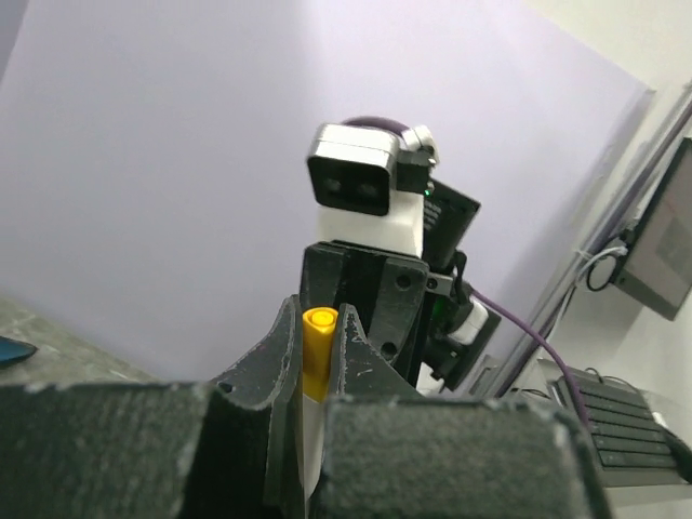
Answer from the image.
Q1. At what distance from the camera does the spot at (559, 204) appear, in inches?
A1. 29 inches

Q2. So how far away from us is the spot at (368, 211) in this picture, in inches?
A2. 9 inches

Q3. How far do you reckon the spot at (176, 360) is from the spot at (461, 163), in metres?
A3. 0.64 metres

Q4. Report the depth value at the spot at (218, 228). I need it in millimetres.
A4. 753 millimetres

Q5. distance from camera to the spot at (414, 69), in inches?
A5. 27 inches

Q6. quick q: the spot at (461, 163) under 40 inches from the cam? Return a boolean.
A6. true

